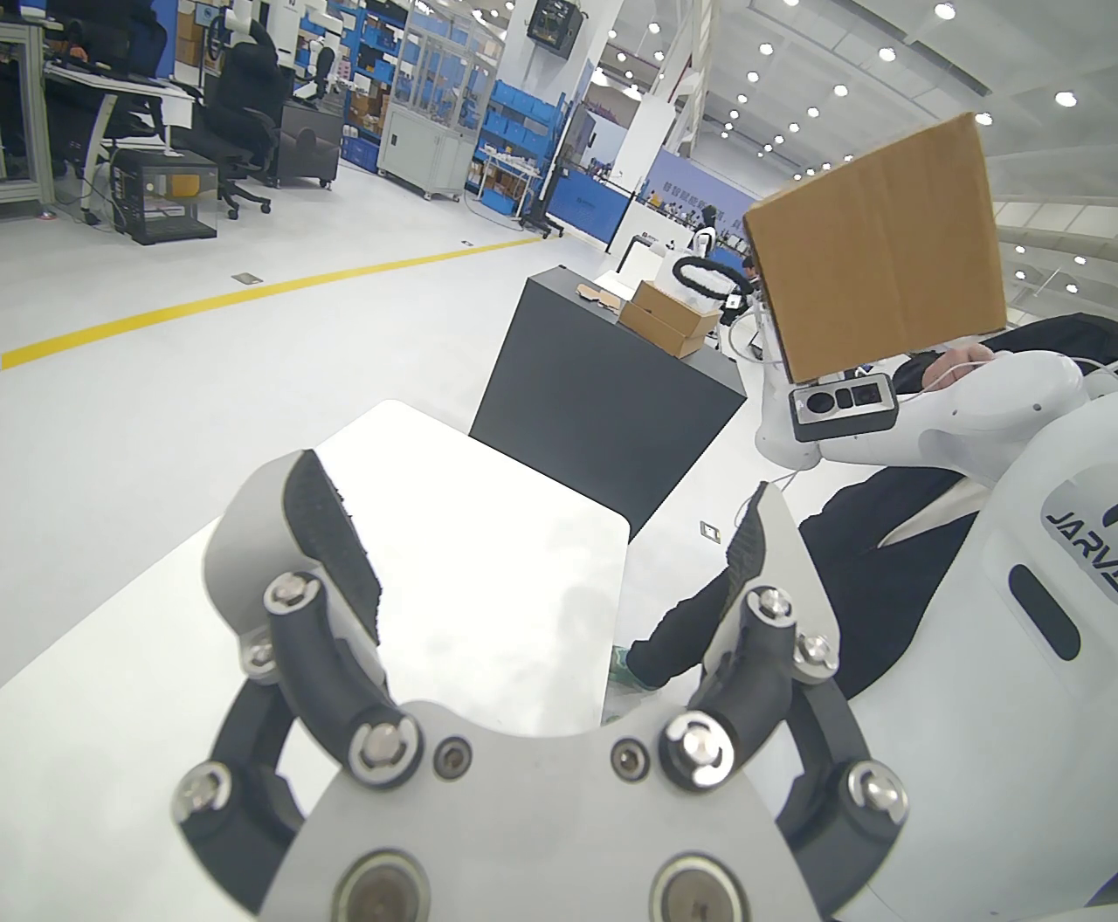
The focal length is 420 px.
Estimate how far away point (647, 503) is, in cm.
145.4
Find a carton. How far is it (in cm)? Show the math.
Location: (878, 249)
Endpoints: (856, 159), (906, 352)
Apparent span = sqrt((906 - 856)^2 + (352 - 159)^2) = 199 px
Physical span ≈ 7.7 cm
Distance = focal length * physical span / apparent span = 420 * 7.7 / 199 = 16.3 cm
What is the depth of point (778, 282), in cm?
17.1
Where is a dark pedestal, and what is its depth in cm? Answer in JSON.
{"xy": [601, 394], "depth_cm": 129.2}
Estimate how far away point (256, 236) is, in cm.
267.4
